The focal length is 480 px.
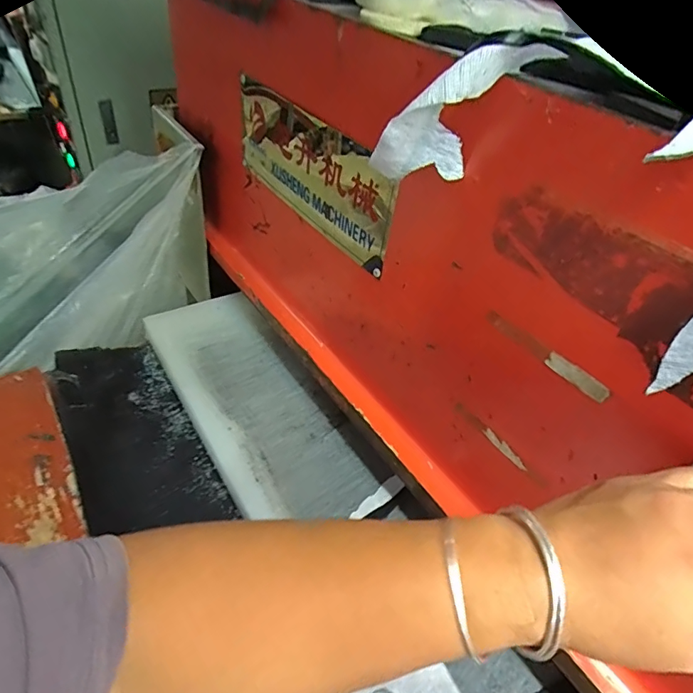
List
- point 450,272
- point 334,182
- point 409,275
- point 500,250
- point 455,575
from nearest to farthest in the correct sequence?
point 455,575 → point 500,250 → point 450,272 → point 409,275 → point 334,182

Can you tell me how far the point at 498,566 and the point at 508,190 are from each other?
0.217 m

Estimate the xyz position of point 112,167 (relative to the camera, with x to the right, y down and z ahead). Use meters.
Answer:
(-0.291, -0.223, 0.599)

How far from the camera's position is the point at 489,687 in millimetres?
394

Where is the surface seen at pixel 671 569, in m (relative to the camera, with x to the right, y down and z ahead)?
(0.132, 0.091, 0.196)

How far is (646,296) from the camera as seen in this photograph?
254 mm

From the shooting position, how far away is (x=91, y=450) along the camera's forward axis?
0.535m

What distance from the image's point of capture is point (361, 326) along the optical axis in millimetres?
493

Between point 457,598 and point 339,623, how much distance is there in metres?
0.052

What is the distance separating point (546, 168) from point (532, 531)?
0.650 ft

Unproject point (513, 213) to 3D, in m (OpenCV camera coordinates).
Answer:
(0.104, -0.083, 0.301)

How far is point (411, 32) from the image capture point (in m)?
0.349

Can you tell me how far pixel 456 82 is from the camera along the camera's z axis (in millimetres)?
256

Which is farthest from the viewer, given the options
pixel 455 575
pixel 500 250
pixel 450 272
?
pixel 450 272

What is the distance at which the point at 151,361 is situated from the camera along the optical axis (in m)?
0.648

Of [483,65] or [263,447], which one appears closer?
[483,65]

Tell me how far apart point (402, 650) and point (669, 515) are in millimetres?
129

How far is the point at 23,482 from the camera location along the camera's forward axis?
1.604 ft

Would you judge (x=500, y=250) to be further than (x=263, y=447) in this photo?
No

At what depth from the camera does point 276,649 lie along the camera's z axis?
0.663 feet

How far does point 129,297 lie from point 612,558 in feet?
2.039

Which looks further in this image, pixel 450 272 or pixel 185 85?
pixel 185 85

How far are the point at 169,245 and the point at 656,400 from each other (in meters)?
0.587
